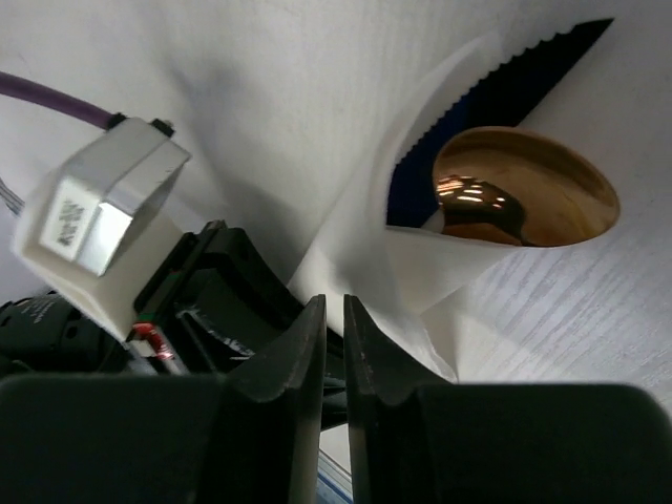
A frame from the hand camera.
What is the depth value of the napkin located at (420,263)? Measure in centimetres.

13.1 centimetres

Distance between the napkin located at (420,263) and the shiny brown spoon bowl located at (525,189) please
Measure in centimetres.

4.5 centimetres

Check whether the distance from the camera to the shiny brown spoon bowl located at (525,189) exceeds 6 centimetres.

yep

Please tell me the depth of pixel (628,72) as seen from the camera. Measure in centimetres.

8.2 centimetres

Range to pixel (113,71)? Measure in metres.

0.207 metres

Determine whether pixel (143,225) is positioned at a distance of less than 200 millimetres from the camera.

yep

